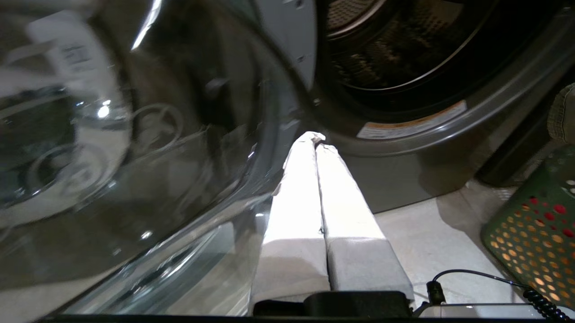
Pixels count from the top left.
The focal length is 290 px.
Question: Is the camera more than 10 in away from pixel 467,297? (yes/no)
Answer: yes

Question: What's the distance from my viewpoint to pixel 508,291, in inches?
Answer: Somewhere near 30.5 in.

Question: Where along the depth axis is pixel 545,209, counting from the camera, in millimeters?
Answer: Roughly 600 mm from the viewpoint.

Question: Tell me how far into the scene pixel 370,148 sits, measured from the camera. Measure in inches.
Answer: The camera is 23.6 in from pixel 370,148.

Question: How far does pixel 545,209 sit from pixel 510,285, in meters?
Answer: They're about 0.307 m apart.

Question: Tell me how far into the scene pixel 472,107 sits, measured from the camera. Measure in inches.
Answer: Estimated at 25.8 in.

